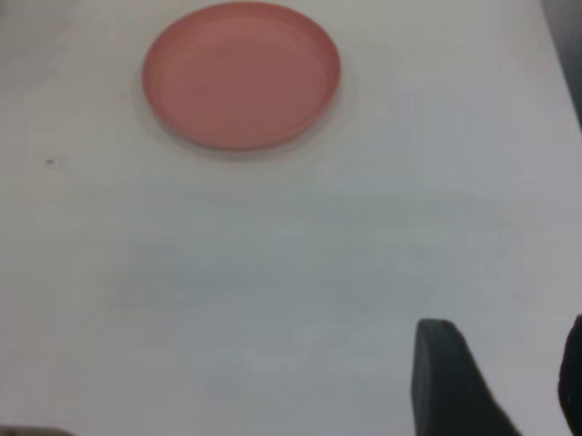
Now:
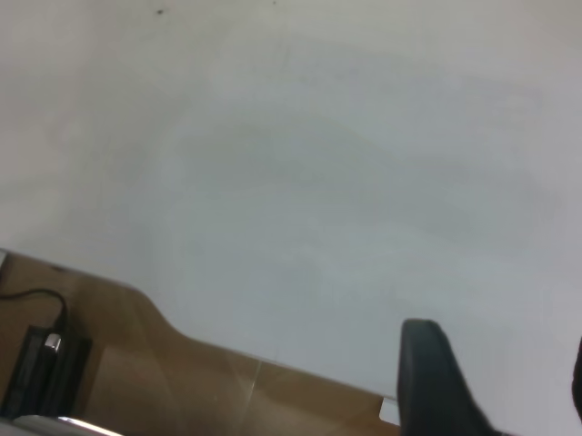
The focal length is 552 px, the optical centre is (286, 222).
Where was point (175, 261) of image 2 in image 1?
[96, 387]
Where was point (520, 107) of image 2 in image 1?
[389, 180]
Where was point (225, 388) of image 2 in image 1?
out of view
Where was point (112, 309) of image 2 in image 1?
out of view
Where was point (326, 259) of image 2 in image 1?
[246, 350]
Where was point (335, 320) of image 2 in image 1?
[265, 408]
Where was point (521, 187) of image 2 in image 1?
[406, 247]
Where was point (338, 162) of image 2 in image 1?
[241, 257]
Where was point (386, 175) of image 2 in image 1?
[287, 260]
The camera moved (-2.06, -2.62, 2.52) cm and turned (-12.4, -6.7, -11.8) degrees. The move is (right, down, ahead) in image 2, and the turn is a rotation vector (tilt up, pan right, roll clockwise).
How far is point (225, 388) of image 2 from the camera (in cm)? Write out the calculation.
In image 1: out of view, so can't triangulate
Depth: about 128.7 cm
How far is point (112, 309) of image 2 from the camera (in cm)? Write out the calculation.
In image 1: out of view, so can't triangulate
Depth: about 136.6 cm
